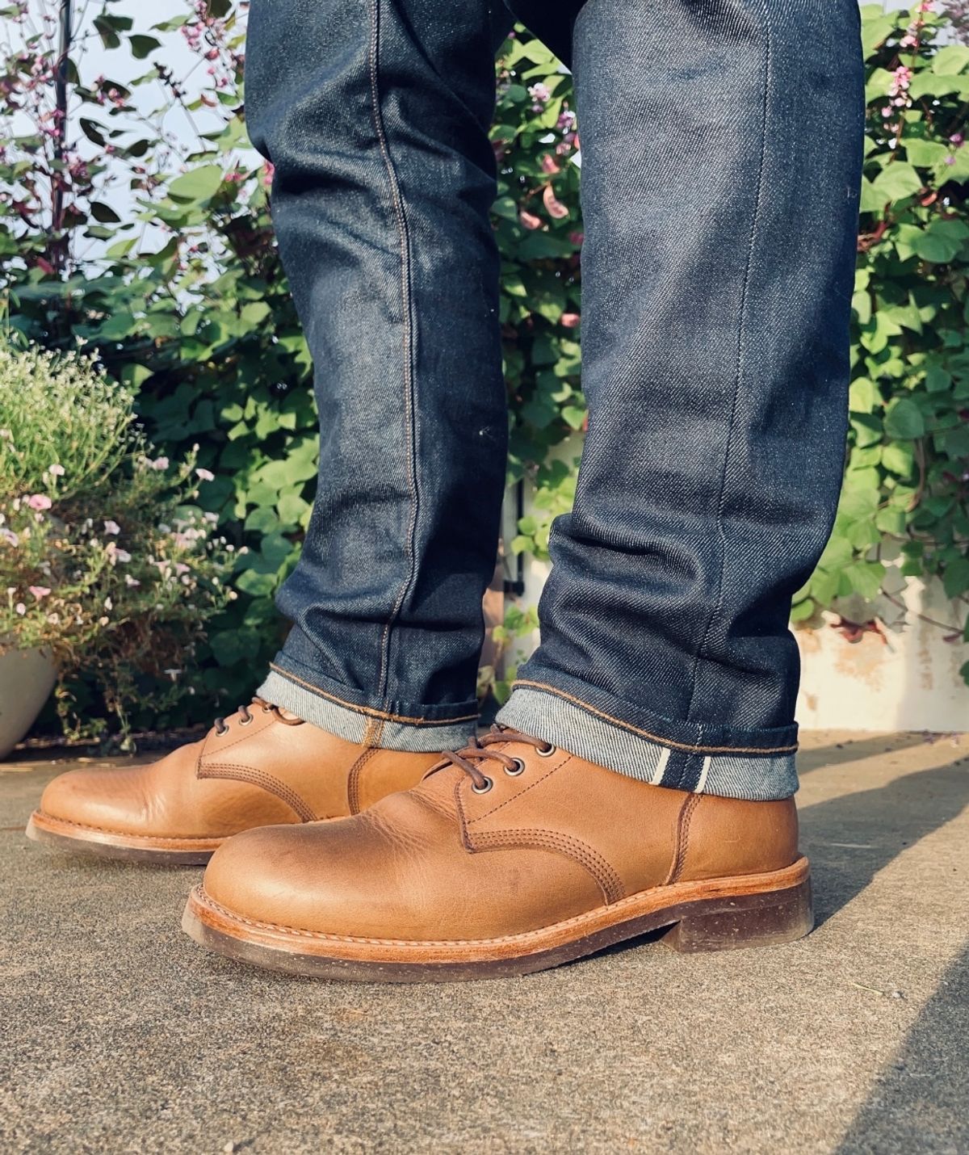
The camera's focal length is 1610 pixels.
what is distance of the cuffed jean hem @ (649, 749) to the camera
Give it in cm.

76 cm

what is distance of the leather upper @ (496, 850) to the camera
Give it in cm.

76 cm

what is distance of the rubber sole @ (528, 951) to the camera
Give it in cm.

74 cm

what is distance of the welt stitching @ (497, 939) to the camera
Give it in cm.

74 cm

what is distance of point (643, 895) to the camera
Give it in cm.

77 cm

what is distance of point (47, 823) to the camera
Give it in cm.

92 cm

